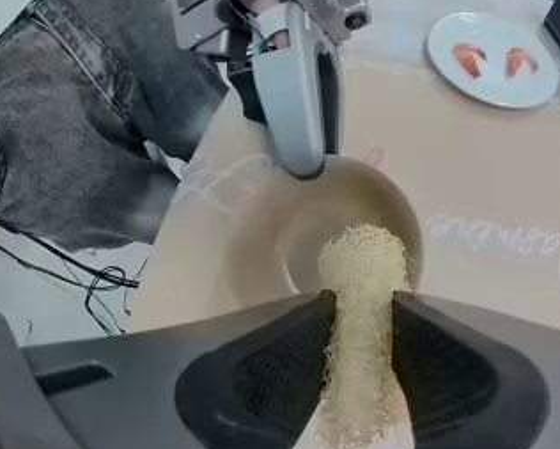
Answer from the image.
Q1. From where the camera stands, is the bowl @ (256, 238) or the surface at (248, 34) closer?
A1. surface at (248, 34)

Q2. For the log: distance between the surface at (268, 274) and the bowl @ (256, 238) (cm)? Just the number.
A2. 3.0

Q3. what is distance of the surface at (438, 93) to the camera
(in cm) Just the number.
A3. 20.6

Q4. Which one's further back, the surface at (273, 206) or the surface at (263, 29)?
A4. surface at (273, 206)

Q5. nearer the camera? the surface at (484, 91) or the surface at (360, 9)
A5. surface at (360, 9)

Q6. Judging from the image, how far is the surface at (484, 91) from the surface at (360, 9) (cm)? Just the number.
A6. 15.6

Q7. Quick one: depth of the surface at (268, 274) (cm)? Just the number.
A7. 21.7

